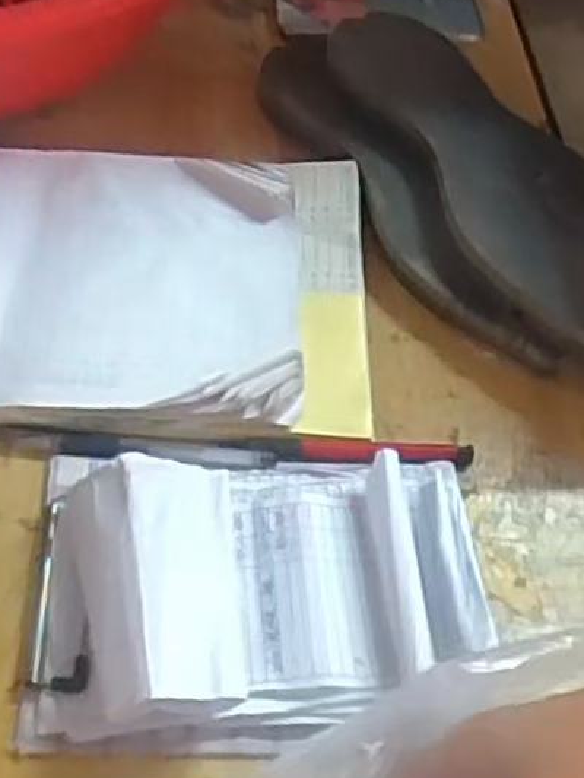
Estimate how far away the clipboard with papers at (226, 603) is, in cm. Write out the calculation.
Endpoints: (29, 632), (497, 632)
Physical span ≈ 21.9 cm
Apparent span = 497 - 29 = 468 px
Focal length ≈ 970 px
Distance from the camera = focal length * physical span / apparent span = 970 * 21.9 / 468 = 45.4 cm
